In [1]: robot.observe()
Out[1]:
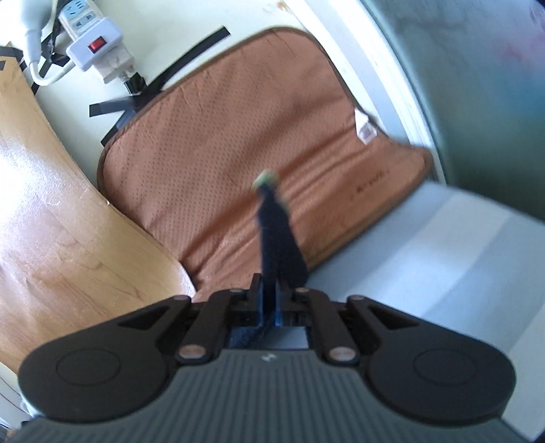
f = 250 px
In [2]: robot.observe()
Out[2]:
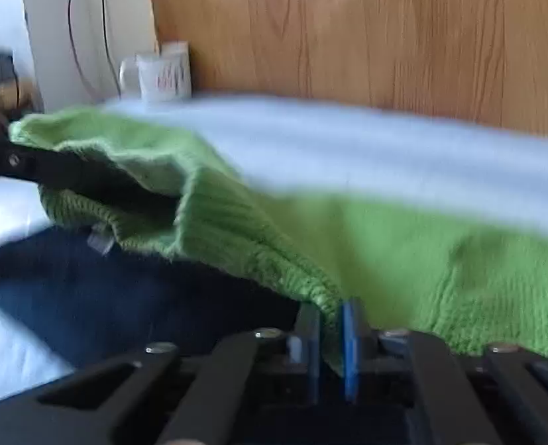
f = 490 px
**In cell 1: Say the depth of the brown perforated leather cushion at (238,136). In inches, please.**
Looks like 14.0 in.

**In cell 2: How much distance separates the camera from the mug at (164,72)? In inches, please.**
It's 29.4 in away.

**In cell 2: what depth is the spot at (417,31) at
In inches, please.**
21.6 in from the camera.

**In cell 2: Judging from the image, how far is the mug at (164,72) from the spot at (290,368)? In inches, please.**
28.6 in or so.

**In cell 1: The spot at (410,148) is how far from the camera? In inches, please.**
Its depth is about 11.6 in.

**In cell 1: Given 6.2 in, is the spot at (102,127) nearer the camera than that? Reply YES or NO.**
NO

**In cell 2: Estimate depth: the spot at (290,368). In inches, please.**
About 3.6 in from the camera.

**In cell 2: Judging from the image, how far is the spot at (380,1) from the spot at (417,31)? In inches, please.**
Around 2.3 in.

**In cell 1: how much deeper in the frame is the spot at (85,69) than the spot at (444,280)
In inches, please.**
It's 3.2 in deeper.

